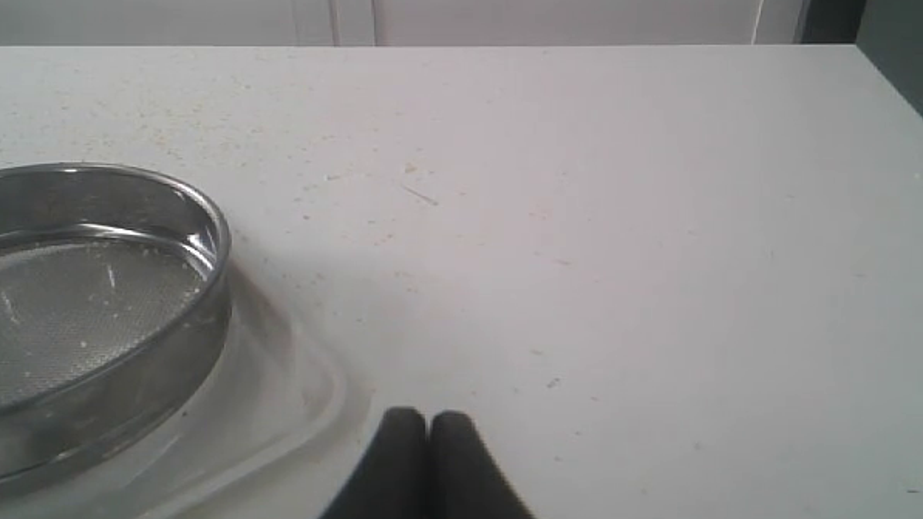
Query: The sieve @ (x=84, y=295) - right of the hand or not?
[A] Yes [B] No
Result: B
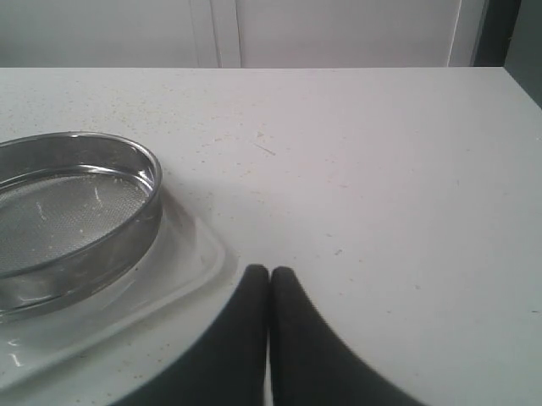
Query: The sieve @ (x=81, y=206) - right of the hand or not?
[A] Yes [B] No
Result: B
